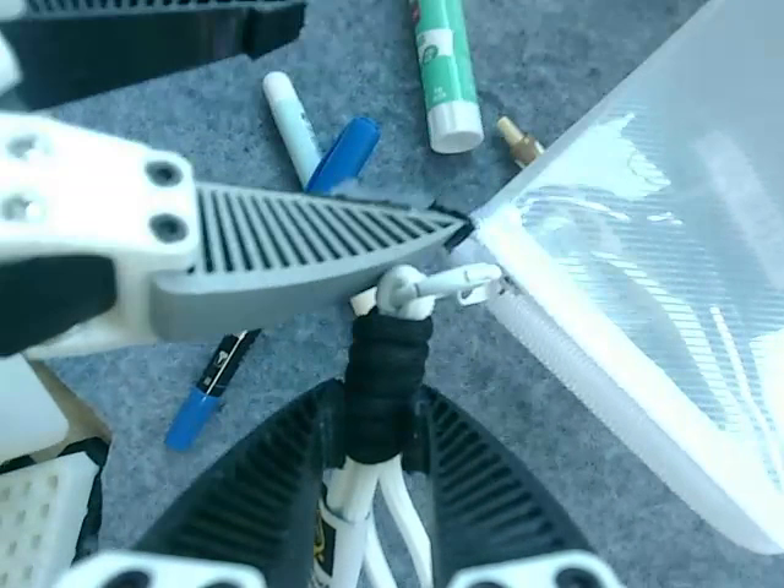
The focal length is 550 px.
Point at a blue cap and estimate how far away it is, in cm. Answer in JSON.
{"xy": [352, 147], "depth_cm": 19.5}
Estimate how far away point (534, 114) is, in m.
0.218
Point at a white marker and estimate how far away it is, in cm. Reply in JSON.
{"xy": [295, 128], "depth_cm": 21.3}
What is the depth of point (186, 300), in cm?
8.7
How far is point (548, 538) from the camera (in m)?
0.081
